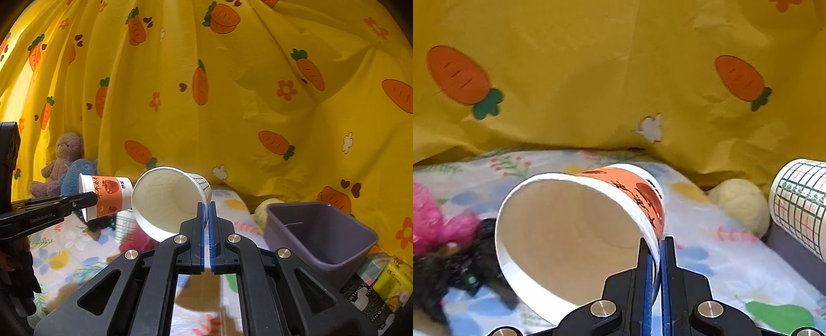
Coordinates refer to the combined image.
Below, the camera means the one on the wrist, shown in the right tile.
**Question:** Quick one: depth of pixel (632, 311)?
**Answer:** Seen from the camera, pixel (632, 311) lies at a depth of 8.1 centimeters.

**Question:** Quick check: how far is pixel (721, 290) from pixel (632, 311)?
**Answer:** Measured point to point, pixel (721, 290) and pixel (632, 311) are 28.6 centimeters apart.

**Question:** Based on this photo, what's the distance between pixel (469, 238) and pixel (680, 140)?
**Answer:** The real-world distance between pixel (469, 238) and pixel (680, 140) is approximately 43.4 centimeters.

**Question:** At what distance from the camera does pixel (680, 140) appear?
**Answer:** Pixel (680, 140) has a depth from the camera of 61.0 centimeters.

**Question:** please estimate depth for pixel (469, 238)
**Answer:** From the lens, pixel (469, 238) is about 30.3 centimeters away.

